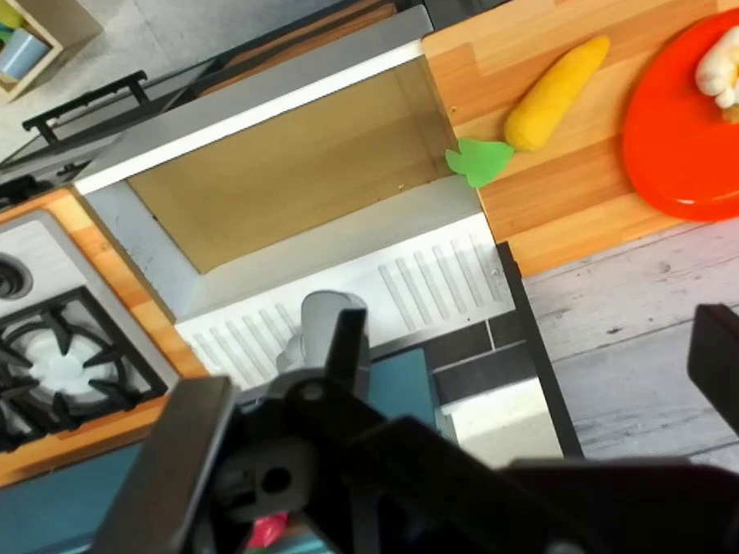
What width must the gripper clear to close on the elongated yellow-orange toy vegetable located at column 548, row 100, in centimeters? 3.2 centimeters
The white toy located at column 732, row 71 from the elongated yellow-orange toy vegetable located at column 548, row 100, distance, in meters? 0.135 meters
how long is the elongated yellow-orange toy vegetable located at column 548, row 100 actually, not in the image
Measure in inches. 3.9 inches
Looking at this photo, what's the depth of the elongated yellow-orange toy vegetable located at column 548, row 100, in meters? 0.474 meters
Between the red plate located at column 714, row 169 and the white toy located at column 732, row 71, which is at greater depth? the red plate
